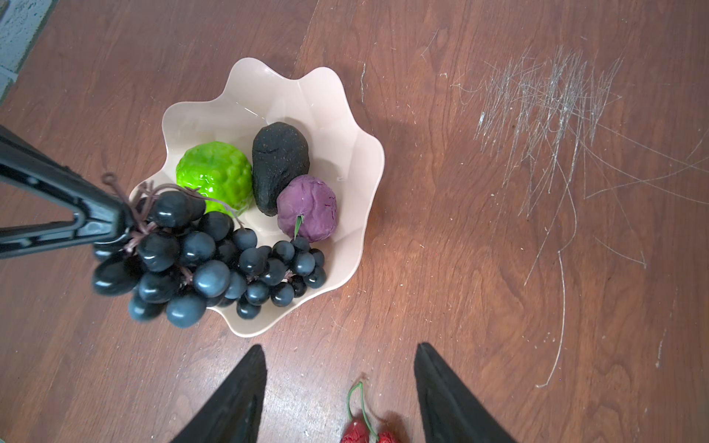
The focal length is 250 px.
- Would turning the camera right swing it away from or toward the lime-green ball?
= away from
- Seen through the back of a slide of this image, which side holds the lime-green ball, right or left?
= right
